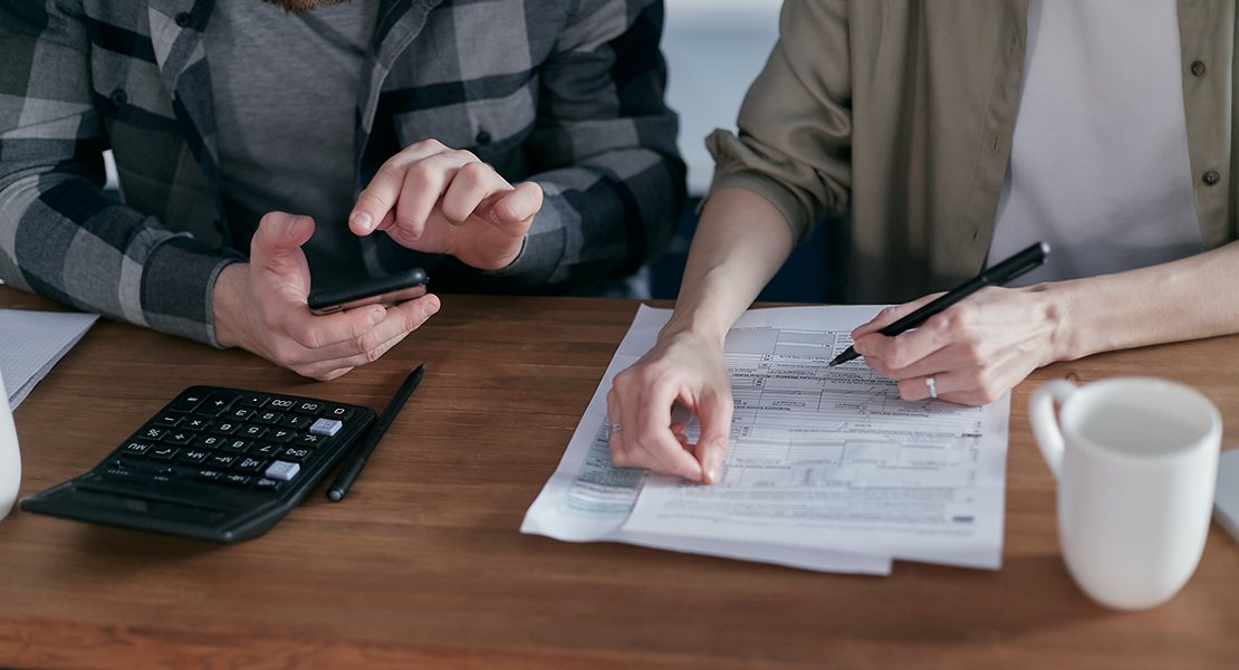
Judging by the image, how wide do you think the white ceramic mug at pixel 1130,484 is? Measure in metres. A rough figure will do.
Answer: 0.07 meters
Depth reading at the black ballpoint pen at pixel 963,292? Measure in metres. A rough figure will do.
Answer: 0.66 meters
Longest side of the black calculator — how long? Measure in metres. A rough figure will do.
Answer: 0.19 meters
